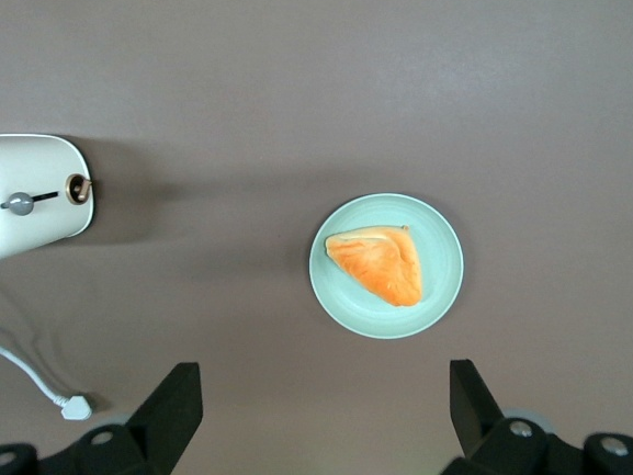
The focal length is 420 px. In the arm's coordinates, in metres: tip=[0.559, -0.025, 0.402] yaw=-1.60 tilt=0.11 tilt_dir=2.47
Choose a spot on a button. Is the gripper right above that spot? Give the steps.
Button: pixel (19, 204)
Going straight down, the gripper lands at: (369, 187)
Error right in the picture ≈ -0.354 m
Error up in the picture ≈ 0.011 m (measured parallel to the ground, though from here the point appears below the landing spot)
Picture right, in the arm's axes = (cos(yaw), sin(yaw)) = (cos(-1.60), sin(-1.60)) = (-0.029, -1.000)
Picture up, in the arm's axes = (-sin(yaw), cos(yaw)) = (1.000, -0.029)
Move = error right · picture right + error up · picture up = -0.354 · (-0.029, -1.000) + 0.011 · (1.000, -0.029) = (0.021, 0.354) m
Target = tip + move = (0.559, -0.025) + (0.021, 0.354) = (0.580, 0.329) m
Distance to move = √(0.021² + 0.354²) = 0.355 m
Lined up (within 0.02 m)? 0.355 ≥ 0.02, so no
